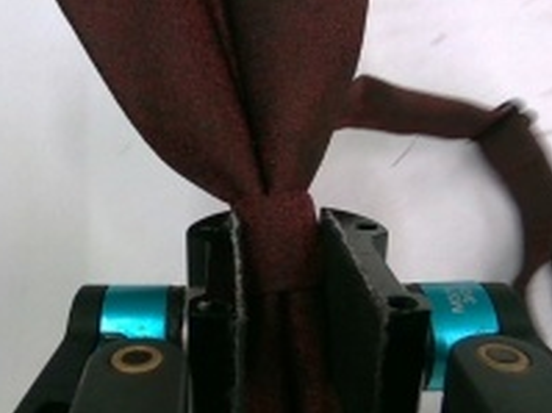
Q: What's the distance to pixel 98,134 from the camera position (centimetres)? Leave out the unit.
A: 18.1
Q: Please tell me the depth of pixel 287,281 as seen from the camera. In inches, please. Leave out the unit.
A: 3.9
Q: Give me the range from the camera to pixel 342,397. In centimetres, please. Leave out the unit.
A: 9.3
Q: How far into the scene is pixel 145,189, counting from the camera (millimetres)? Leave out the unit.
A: 176
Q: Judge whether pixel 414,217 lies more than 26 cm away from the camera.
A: No
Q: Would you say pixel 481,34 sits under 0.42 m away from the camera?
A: Yes
